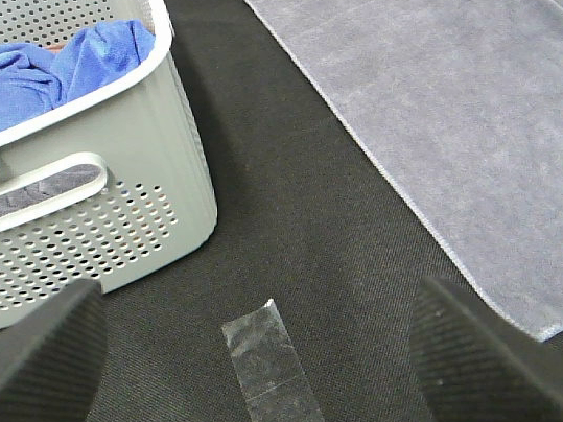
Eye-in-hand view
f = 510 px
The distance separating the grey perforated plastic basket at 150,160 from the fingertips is 0.24 metres.
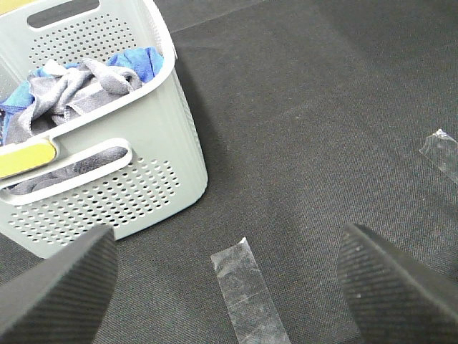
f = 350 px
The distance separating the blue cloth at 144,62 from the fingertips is 0.44 metres.
